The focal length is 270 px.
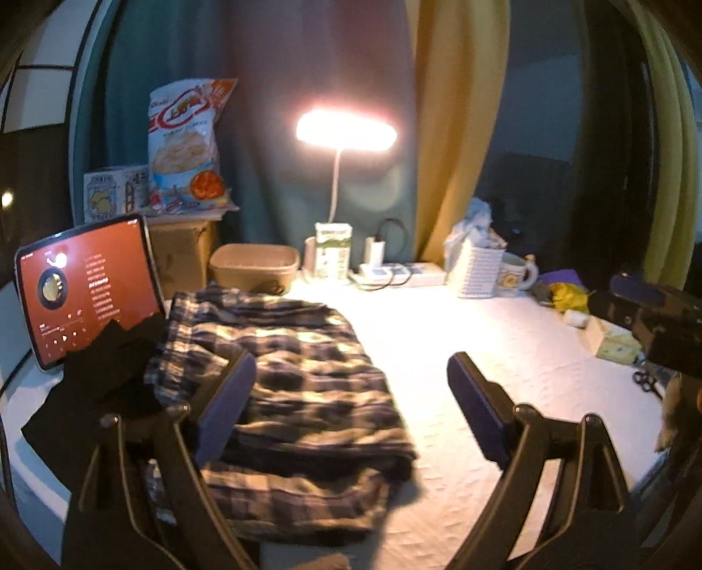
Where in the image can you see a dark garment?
(101, 386)

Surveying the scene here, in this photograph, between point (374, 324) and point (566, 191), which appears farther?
point (566, 191)

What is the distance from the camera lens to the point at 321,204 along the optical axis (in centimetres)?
52.3

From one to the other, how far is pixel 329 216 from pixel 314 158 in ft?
0.417

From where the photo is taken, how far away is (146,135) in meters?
0.402

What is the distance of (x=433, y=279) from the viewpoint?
0.575m

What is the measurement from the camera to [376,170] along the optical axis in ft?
1.521

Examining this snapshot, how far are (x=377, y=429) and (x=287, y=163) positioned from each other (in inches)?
18.17

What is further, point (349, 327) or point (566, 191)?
point (566, 191)

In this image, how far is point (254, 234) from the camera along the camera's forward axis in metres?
0.565

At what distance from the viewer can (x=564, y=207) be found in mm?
793

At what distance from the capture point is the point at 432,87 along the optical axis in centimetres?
40.5

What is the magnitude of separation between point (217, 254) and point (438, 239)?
18.35 inches

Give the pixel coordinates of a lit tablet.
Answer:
(83,289)

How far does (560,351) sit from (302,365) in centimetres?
45.1

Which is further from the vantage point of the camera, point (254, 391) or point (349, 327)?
point (349, 327)

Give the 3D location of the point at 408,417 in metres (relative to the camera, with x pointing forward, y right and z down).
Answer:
(0.274, 0.067, 0.150)

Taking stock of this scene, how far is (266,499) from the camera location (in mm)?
148

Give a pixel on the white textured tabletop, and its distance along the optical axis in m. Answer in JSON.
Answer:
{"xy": [504, 373], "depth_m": 0.337}

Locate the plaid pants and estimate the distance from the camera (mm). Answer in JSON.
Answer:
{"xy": [281, 373], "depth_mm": 235}

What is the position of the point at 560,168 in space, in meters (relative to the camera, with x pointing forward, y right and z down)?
(0.726, 0.811, -0.449)
